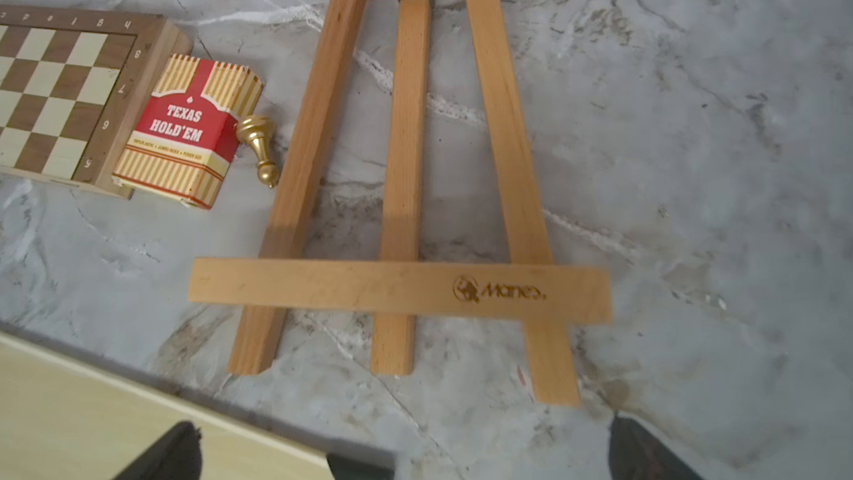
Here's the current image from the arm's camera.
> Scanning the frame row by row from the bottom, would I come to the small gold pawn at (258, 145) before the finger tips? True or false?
False
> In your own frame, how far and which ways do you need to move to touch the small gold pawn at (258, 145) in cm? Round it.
Left: 9 centimetres / up: 0 centimetres / forward: 18 centimetres
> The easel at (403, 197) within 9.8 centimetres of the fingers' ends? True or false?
False
